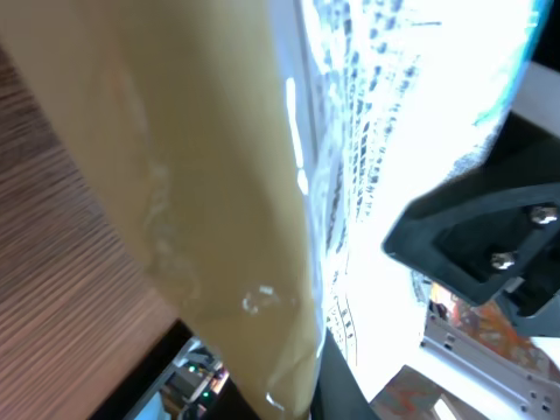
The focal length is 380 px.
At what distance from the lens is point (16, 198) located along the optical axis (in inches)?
3.65

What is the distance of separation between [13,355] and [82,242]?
0.161ft

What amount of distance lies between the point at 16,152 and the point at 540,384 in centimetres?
45.9

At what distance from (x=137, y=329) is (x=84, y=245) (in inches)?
5.31

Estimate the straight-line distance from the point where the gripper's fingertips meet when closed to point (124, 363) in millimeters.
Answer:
39

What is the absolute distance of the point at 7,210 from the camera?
0.304 ft

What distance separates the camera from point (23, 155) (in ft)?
0.285

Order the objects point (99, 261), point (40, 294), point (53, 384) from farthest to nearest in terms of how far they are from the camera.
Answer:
point (53, 384) → point (99, 261) → point (40, 294)

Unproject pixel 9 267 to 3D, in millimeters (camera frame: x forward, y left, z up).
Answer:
(106, 74, -16)

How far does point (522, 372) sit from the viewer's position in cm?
37.0

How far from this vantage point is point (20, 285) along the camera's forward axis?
0.375 ft

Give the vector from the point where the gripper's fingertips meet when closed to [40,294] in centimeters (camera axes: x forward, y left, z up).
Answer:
(3.1, 8.1, 0.6)

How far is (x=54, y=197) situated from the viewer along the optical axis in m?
0.104

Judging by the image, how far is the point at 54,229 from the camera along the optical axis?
4.41 inches

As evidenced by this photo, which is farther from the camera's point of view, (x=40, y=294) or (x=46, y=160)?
(x=40, y=294)

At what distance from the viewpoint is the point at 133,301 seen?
0.209m

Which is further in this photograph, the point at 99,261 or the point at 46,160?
the point at 99,261

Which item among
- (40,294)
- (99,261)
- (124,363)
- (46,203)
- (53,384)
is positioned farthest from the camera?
(53,384)

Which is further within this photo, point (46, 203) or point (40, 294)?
point (40, 294)

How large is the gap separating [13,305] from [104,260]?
1.43 inches

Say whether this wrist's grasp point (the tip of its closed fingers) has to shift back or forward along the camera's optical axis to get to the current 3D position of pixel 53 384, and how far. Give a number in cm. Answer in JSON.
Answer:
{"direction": "forward", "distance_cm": 8.7}

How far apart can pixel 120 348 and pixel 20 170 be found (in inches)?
7.33

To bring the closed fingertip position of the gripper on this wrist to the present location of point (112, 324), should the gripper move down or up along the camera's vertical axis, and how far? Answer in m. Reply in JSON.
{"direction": "down", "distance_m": 0.027}

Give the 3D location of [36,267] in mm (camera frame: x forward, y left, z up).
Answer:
(116, 73, -18)

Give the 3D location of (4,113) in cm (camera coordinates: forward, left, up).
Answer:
(7.7, 5.5, 1.9)

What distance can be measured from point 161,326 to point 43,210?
0.218 m

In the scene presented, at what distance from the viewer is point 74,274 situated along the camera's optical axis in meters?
0.137
